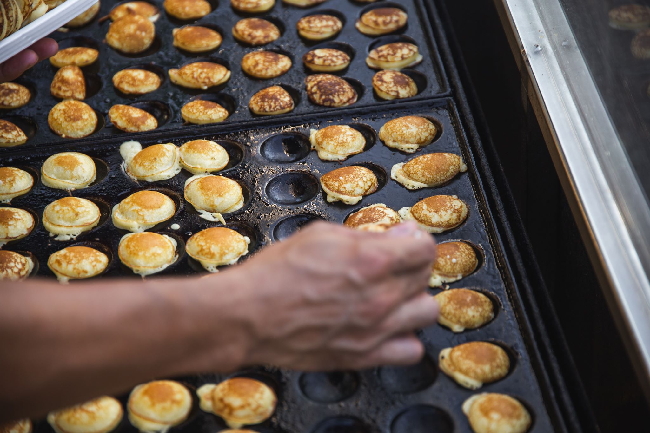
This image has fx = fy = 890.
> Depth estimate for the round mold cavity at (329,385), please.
22.0 in
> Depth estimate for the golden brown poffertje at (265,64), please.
31.5 in
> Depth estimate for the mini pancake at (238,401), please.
21.3 in
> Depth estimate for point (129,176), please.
27.9 in
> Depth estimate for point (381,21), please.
32.9 in
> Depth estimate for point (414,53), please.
31.6 in
